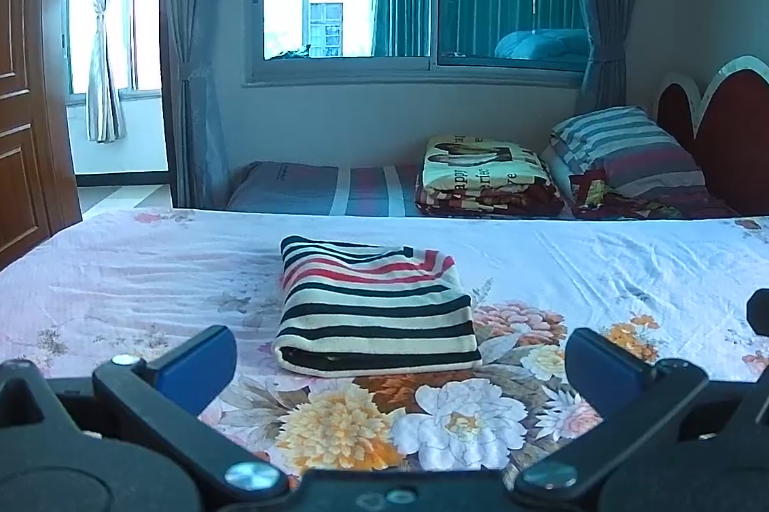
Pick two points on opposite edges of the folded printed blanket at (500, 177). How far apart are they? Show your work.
True size: about 44.8 cm
Edges: (418, 176), (551, 178)
Apparent size = sqrt((551 - 418)^2 + (178 - 176)^2) = 133 px
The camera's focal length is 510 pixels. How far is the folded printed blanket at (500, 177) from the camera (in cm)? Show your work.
Distance = focal length * true size / apparent size = 510 * 44.8 / 133 = 171.8 cm
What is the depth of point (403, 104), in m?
2.15
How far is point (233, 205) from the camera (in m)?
1.68
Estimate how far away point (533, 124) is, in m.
2.22
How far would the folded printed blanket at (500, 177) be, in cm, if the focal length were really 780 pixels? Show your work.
Distance = focal length * true size / apparent size = 780 * 44.8 / 133 = 262.7 cm
